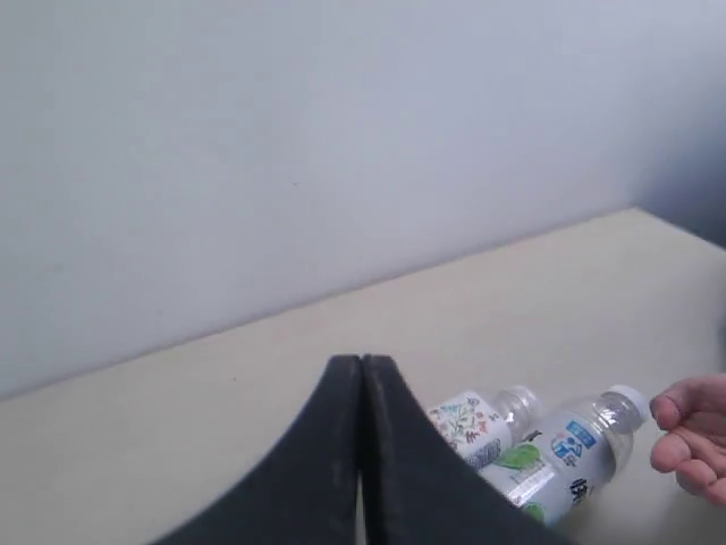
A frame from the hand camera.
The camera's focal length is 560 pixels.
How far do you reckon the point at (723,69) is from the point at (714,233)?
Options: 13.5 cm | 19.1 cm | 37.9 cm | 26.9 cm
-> 37.9 cm
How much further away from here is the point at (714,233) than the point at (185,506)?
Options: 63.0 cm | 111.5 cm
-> 63.0 cm
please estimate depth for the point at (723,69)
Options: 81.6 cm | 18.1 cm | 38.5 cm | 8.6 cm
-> 81.6 cm
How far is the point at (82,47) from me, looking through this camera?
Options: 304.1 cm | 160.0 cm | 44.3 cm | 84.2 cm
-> 44.3 cm
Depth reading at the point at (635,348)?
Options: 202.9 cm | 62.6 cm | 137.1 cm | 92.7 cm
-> 62.6 cm
